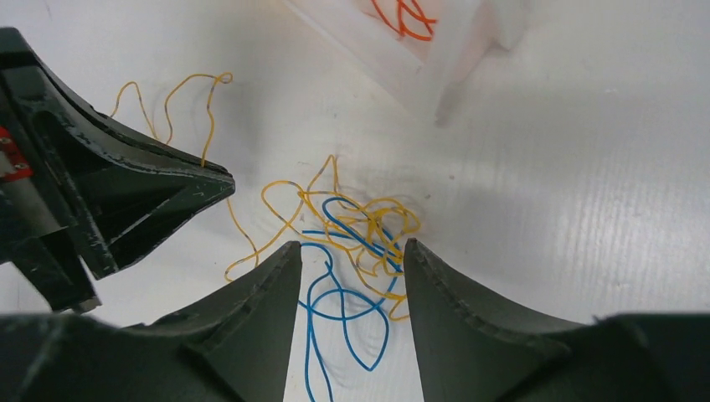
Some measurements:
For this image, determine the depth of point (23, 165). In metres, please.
~0.125 m

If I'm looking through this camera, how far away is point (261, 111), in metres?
~0.251 m

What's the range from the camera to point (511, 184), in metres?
~0.182 m

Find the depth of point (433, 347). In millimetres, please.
~94 mm

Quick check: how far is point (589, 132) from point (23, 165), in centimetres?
~22.9 cm

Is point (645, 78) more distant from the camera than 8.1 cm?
yes

